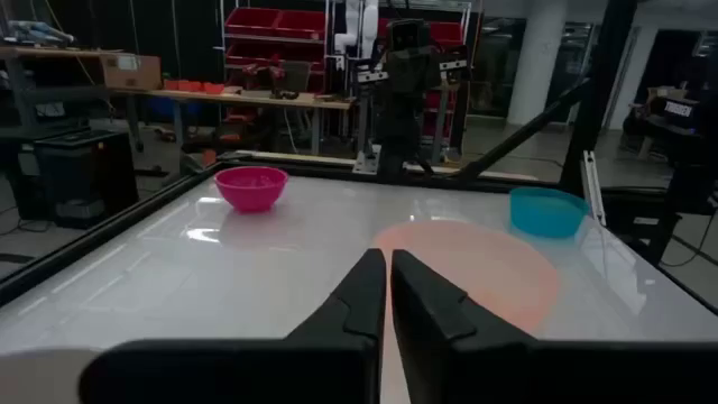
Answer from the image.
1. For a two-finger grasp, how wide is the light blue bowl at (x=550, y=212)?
10.9cm.
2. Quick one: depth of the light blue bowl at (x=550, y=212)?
56.4cm.
